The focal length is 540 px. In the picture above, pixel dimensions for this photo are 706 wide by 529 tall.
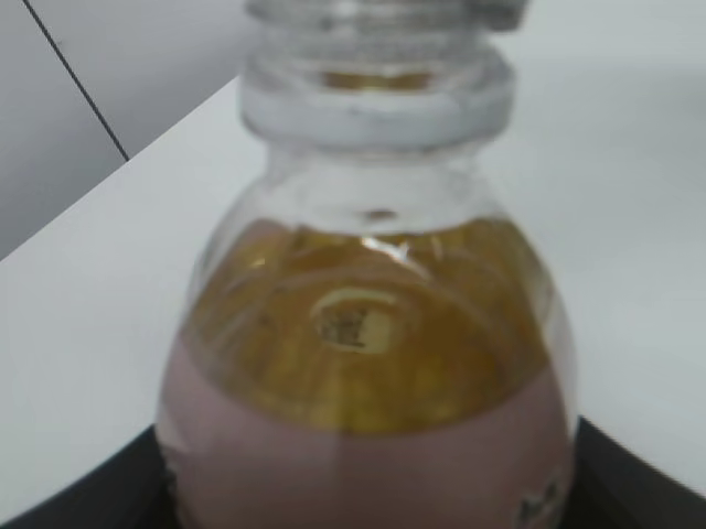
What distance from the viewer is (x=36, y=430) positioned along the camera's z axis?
28.2cm

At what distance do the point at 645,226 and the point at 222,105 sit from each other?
36.6 cm

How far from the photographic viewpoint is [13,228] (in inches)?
18.93

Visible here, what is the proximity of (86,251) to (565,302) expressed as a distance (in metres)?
0.316

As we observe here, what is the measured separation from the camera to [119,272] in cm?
35.8

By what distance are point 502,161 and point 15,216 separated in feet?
1.360

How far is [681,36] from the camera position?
1.246 ft

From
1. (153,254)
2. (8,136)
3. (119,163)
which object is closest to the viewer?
(153,254)

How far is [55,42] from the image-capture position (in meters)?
0.468

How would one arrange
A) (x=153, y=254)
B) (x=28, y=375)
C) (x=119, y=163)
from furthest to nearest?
1. (x=119, y=163)
2. (x=153, y=254)
3. (x=28, y=375)

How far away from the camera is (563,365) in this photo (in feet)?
0.772

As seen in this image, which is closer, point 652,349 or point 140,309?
point 652,349

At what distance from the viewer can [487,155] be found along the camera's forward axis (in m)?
0.345

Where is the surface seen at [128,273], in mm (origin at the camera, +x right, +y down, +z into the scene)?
(-146, 18, 356)

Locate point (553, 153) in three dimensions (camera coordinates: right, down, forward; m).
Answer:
(0.121, -0.056, 0.330)

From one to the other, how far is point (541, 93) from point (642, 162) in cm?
9.9

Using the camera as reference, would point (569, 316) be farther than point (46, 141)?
No

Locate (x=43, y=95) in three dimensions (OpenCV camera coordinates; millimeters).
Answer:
(-267, -131, 473)

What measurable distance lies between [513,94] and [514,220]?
128 mm

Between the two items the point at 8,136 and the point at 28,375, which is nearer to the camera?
the point at 28,375

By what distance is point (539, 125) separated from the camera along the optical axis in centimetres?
35.2

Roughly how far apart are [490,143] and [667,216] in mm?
122

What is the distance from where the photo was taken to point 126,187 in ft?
1.426
